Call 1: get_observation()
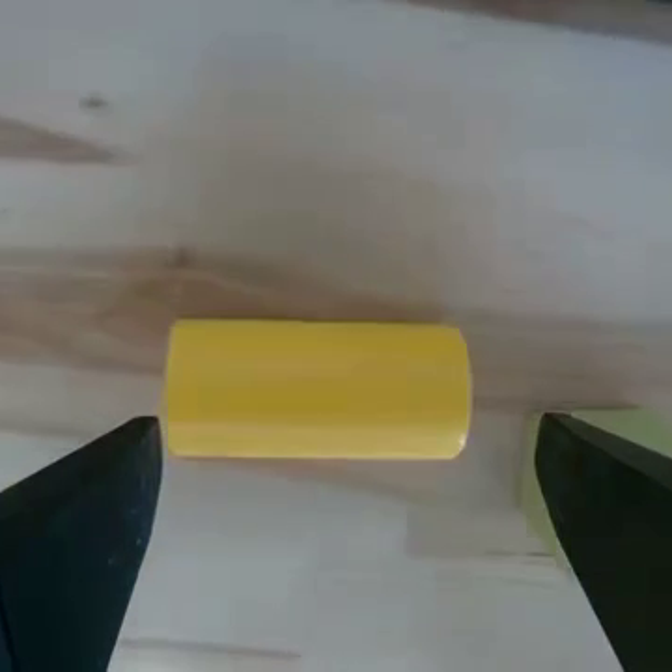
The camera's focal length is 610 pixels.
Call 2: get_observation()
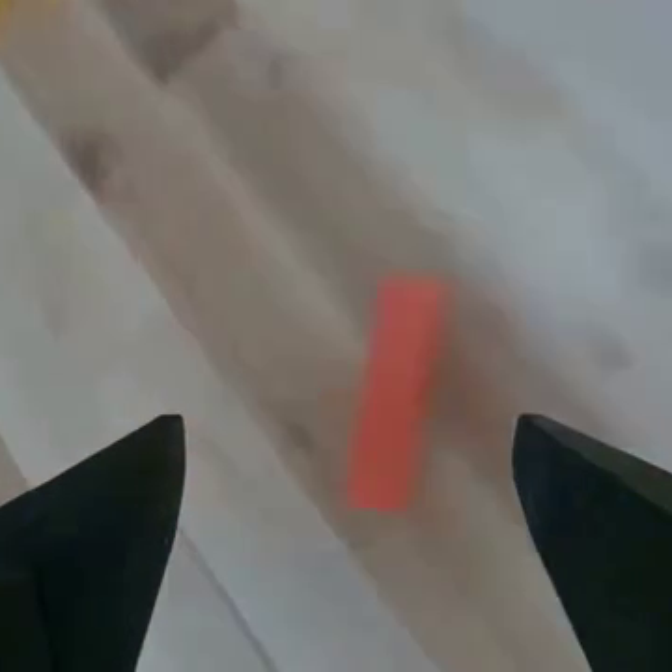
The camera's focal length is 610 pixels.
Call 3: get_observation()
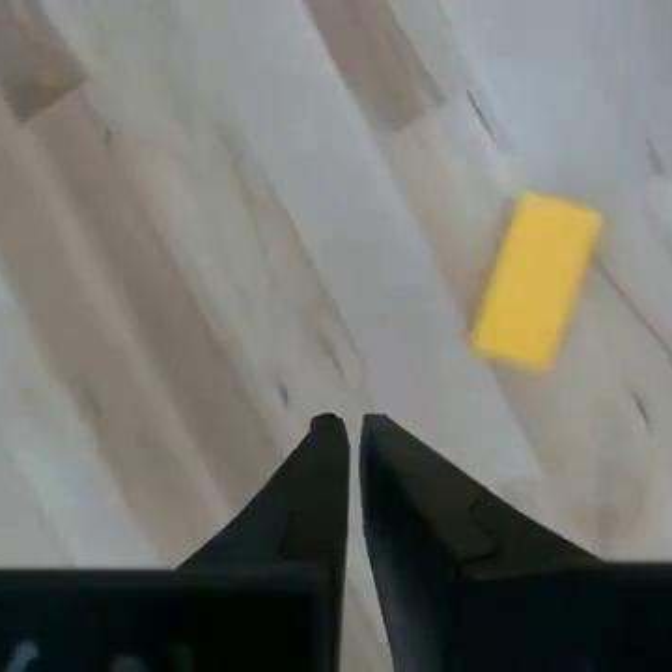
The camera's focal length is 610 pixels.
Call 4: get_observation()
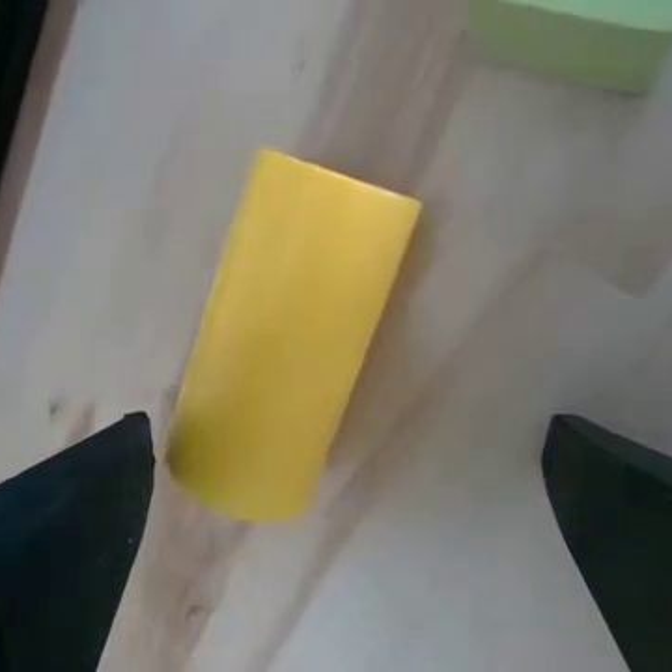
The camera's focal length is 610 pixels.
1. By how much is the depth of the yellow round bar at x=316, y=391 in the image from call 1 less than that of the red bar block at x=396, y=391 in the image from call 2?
3.6 cm
